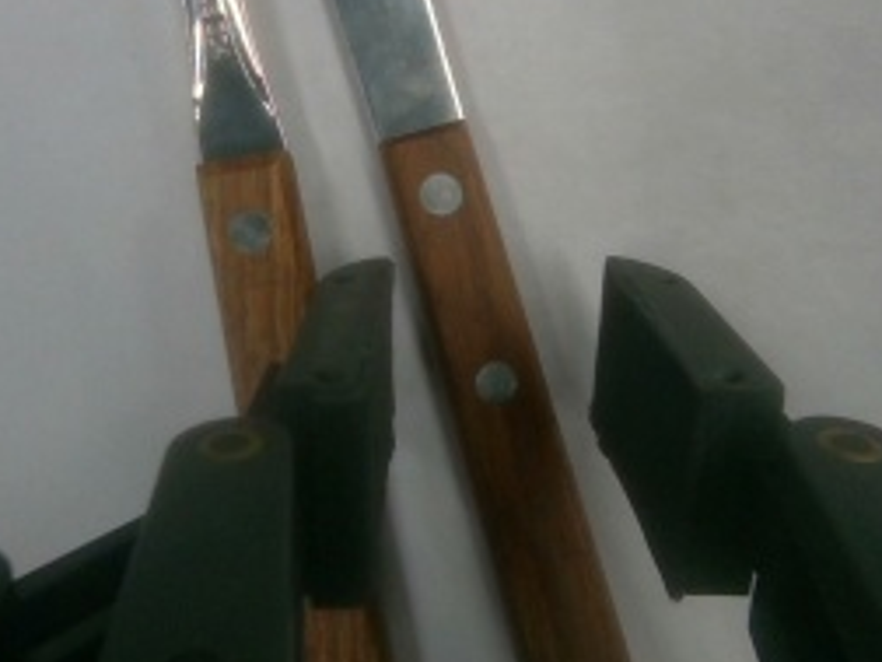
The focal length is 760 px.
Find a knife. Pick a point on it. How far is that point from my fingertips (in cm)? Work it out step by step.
Where the fingertips would meet: pixel (488, 324), depth ≈ 11.2 cm
Knife: pixel (558, 597), depth ≈ 10.9 cm
Forward = object depth − fingertip depth = 10.9 − 11.2 = -0.3 cm
Right of the fingertips ≈ 1.0 cm
Down from the fingertips ≈ 3.9 cm
Total distance = √(forward² + right² + down²) = √((-0.3)² + 1.0² + 3.9²) = 4.0 cm
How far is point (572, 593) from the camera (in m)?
0.109
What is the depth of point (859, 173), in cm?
12.1
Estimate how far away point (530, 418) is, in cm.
11.0
